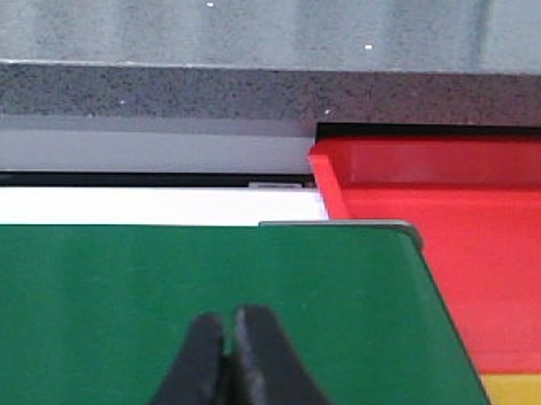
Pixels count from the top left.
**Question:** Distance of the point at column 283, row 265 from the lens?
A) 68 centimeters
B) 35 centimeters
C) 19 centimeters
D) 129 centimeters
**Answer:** B

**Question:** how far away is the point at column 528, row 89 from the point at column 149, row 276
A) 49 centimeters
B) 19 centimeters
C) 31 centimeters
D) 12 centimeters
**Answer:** C

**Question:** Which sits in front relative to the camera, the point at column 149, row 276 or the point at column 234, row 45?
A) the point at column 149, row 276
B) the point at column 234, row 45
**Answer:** A

